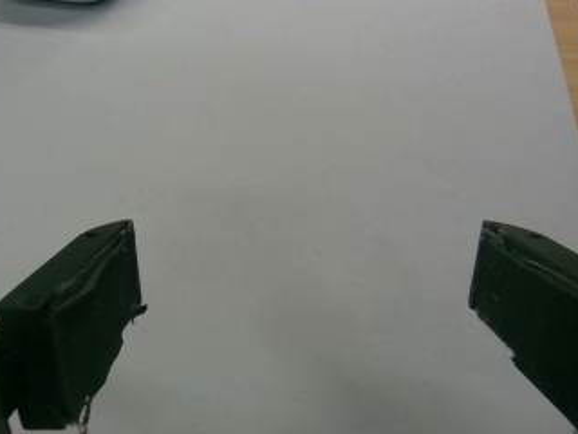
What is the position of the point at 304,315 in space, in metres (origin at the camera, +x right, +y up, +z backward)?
(0.006, -0.038, -0.151)

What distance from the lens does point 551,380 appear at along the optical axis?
0.244ft

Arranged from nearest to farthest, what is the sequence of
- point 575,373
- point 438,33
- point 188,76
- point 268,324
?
point 575,373
point 268,324
point 188,76
point 438,33

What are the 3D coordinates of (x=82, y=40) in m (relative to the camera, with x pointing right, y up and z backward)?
(-0.149, 0.127, -0.275)

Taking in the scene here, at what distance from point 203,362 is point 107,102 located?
0.17 m

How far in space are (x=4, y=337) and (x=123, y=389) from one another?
0.284 ft

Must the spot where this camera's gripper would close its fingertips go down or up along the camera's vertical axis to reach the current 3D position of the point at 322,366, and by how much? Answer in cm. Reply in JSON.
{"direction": "down", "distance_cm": 4.7}

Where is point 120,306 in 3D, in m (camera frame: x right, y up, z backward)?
(-0.036, -0.019, -0.082)

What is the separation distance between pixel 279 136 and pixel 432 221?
0.09 metres

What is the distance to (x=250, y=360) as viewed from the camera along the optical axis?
0.14 m

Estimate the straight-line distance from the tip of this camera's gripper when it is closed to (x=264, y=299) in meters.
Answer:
0.05

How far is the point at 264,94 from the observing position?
0.768 feet

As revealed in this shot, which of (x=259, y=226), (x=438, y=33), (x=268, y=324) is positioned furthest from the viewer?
(x=438, y=33)

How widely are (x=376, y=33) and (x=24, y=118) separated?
234 millimetres

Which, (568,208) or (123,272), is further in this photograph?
(568,208)

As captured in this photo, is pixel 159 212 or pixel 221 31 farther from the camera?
pixel 221 31

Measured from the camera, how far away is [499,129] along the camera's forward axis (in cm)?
21.5

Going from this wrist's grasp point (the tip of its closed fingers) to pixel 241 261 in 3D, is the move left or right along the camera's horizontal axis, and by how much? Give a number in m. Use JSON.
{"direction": "left", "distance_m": 0.024}

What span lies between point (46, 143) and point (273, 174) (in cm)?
12.8

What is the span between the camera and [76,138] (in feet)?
0.69

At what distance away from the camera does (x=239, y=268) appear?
163 millimetres

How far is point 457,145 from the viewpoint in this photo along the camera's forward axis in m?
0.21

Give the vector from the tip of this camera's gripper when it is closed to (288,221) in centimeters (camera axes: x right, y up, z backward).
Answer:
(-0.4, 0.4, -6.5)

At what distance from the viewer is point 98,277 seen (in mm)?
72

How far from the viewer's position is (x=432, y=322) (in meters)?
0.15

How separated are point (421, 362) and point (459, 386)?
1.4cm

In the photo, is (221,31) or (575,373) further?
(221,31)
